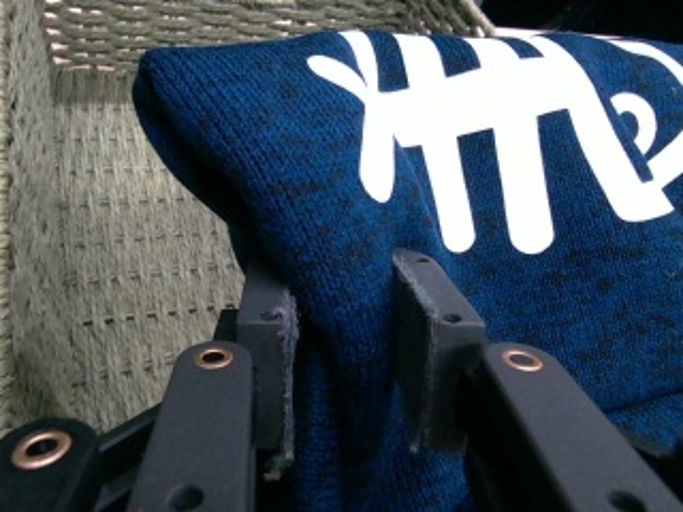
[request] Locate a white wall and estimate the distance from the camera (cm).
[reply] The camera can't see the white wall from here.
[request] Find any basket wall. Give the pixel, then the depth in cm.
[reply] <122, 265>, 24.7cm
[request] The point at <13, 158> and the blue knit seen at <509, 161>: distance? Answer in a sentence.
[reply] The real-world distance between the point at <13, 158> and the blue knit seen at <509, 161> is approximately 15.6cm.
